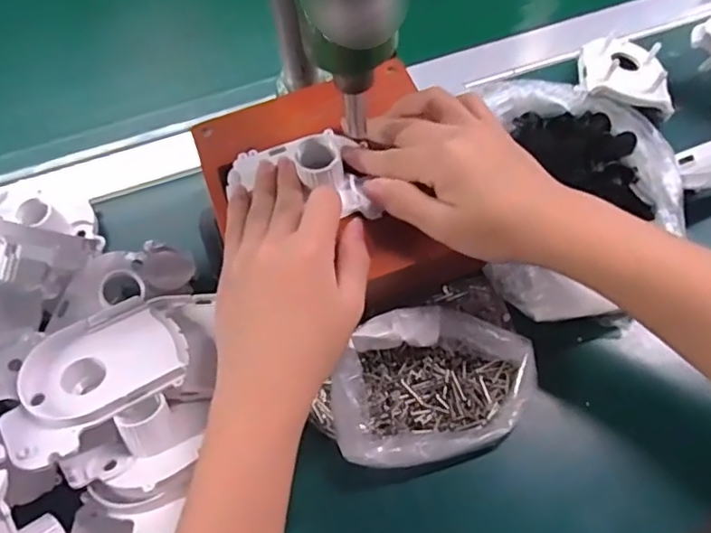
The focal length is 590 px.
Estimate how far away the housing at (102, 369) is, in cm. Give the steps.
Edges: (19, 400), (180, 331)
Actual span: about 9.8 cm
Span in the image = sqrt((180 - 19)^2 + (400 - 331)^2) = 175 px
Distance = focal length * actual span / span in the image = 590 * 9.8 / 175 = 33.0 cm
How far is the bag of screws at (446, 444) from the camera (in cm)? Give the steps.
Edges: (331, 384), (536, 384)
Actual span: about 12.2 cm
Span in the image = 536 - 331 = 205 px
Distance = focal length * actual span / span in the image = 590 * 12.2 / 205 = 35.1 cm
